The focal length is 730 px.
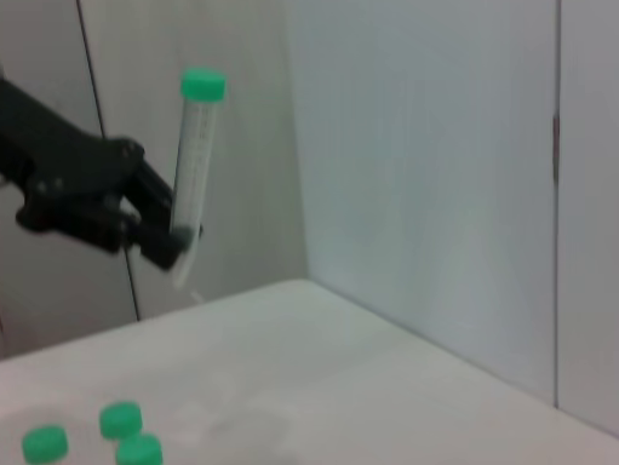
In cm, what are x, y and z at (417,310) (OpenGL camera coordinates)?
(10.2, -7.4, -69.4)

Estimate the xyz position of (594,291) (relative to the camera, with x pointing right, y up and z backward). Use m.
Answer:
(0.198, -0.041, -0.511)

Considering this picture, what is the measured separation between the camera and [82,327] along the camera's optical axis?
1.896m

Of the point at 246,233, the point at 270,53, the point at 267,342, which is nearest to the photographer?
the point at 267,342

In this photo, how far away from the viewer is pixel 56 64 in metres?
1.724

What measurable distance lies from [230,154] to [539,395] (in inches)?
33.56

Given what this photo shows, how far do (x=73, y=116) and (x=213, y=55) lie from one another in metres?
0.630

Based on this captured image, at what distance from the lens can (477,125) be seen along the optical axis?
0.573 meters

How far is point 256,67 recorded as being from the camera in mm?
1176

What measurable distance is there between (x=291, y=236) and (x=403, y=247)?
20.87 inches

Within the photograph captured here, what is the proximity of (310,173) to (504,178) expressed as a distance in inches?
11.27

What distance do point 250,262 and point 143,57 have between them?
50.0 centimetres

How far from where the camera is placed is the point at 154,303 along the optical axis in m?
1.815

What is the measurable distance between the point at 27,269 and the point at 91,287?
0.532ft

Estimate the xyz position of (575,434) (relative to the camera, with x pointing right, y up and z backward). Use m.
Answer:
(0.189, -0.143, -0.524)

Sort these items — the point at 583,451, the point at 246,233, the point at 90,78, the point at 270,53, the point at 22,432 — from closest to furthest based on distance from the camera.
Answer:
the point at 583,451, the point at 22,432, the point at 270,53, the point at 246,233, the point at 90,78

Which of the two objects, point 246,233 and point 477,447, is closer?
point 477,447

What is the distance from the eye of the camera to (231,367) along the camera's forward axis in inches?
26.40

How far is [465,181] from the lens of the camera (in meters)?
0.599

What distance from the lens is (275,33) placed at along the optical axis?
3.628 feet

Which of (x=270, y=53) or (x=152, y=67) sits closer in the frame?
(x=270, y=53)

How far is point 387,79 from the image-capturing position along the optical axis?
26.07 inches

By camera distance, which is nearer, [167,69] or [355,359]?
[355,359]
